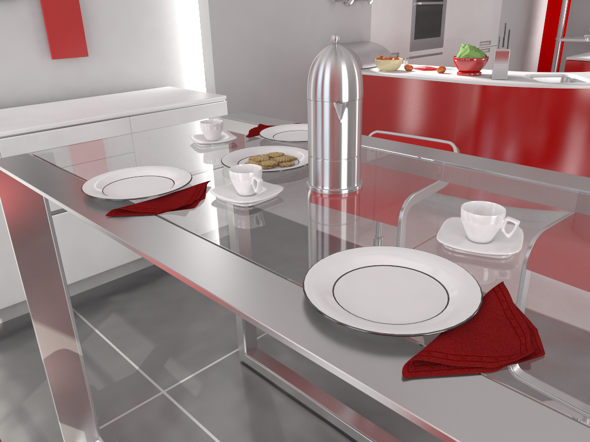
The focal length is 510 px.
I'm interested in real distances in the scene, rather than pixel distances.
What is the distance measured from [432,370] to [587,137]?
307 centimetres

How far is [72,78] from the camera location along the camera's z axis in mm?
2935

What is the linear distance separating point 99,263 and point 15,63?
117 cm

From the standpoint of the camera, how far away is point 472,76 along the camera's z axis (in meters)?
3.40

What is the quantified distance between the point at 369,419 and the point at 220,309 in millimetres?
952

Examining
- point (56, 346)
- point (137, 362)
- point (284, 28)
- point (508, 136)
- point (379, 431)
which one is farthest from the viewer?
point (284, 28)

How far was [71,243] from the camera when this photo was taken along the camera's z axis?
2477mm

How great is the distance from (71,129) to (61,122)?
0.17ft

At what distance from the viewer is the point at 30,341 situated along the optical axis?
225 cm

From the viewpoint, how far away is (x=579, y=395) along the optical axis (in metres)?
0.47

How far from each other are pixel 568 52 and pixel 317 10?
163 inches

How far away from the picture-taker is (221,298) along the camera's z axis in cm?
64

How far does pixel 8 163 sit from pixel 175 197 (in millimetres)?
541

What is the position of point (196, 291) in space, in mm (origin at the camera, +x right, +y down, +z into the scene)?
(-503, 361, 2617)

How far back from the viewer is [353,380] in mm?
495

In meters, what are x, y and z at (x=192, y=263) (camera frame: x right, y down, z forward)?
(-0.15, 0.06, 0.73)

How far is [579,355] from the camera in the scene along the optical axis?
0.52 meters

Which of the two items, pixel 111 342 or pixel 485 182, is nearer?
pixel 485 182

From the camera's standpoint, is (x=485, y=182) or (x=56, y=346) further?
(x=56, y=346)

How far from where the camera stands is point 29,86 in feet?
9.15

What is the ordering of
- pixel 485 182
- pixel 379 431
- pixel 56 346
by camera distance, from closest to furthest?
pixel 485 182
pixel 56 346
pixel 379 431

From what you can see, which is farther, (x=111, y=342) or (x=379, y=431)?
(x=111, y=342)

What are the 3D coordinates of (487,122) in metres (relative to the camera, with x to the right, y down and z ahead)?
(1.21, -0.62, 3.22)
